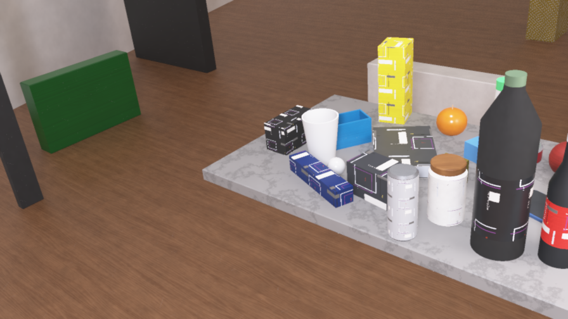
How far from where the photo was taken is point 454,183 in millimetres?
967

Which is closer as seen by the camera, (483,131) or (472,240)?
(483,131)

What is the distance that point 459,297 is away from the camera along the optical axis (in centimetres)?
169.7

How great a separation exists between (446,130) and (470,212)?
30.8 centimetres

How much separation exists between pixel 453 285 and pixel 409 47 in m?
0.808

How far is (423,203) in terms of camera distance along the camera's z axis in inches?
42.97

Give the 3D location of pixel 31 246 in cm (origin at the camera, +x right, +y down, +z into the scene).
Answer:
(-97.1, 33.5, 214.1)

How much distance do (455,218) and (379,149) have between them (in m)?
0.291

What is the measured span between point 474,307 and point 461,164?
84.8cm

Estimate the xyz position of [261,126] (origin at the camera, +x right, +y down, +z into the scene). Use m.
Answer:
(-0.118, -0.172, 2.928)

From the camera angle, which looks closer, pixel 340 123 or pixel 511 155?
pixel 511 155

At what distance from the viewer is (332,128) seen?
1215 mm

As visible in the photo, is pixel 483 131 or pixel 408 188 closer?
pixel 483 131

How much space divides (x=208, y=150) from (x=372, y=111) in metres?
1.373

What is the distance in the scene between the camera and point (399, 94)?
138.0 centimetres

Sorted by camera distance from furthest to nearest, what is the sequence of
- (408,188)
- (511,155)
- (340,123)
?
(340,123) → (408,188) → (511,155)

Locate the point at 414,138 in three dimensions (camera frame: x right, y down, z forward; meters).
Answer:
(0.298, -0.049, 1.276)

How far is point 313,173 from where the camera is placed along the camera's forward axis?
1.159 meters

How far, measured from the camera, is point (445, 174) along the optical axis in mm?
964

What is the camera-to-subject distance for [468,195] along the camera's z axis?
1.103 m

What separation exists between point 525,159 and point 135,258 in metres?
1.527

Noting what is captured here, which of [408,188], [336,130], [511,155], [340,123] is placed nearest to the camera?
[511,155]

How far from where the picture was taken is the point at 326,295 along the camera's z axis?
1754mm
